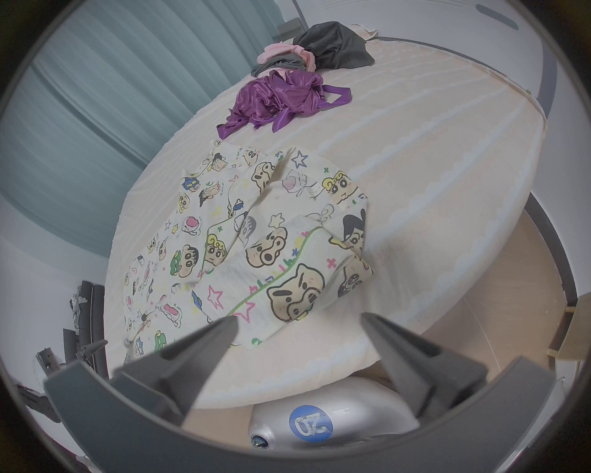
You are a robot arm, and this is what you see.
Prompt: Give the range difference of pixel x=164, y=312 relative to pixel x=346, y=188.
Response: around 1.5 inches

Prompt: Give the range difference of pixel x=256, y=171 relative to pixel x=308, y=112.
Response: around -1.6 inches

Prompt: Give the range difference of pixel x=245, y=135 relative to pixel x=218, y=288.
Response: around 7.3 inches

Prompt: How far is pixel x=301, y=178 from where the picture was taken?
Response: around 8.2 inches

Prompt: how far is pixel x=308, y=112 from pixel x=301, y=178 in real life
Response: around 6.5 inches

